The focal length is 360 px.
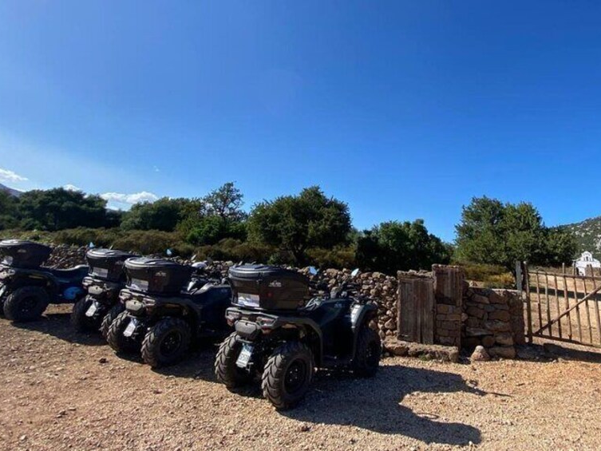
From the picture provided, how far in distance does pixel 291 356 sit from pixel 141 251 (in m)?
19.3

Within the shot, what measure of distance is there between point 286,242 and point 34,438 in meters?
18.0

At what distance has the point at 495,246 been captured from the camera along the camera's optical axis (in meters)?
27.0

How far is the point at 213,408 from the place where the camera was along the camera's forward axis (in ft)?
12.9

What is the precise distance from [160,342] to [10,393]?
5.38 feet

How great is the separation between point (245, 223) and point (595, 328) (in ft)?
70.2

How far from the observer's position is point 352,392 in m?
4.55

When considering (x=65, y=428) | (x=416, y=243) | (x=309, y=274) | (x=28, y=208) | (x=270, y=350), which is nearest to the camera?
(x=65, y=428)

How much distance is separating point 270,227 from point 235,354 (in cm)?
1730

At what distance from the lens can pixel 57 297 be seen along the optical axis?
26.5 feet

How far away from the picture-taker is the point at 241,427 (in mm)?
3485

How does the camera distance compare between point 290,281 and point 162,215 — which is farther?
point 162,215

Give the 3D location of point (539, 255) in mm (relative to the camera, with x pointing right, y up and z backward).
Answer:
(16930, -2094, -25020)

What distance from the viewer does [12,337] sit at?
258 inches

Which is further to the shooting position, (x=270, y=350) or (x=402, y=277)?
(x=402, y=277)

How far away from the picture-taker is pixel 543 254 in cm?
2501

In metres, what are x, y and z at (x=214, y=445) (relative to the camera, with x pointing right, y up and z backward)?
(-0.75, -1.92, -3.15)

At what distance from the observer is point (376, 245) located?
21.0m

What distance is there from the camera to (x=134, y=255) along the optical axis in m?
7.38

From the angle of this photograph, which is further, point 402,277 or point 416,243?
point 416,243

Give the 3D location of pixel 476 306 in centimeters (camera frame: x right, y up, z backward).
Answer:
(346, -160, -697)

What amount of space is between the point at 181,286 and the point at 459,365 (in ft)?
15.6

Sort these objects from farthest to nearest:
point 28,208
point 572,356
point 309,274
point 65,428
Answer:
point 28,208 → point 572,356 → point 309,274 → point 65,428
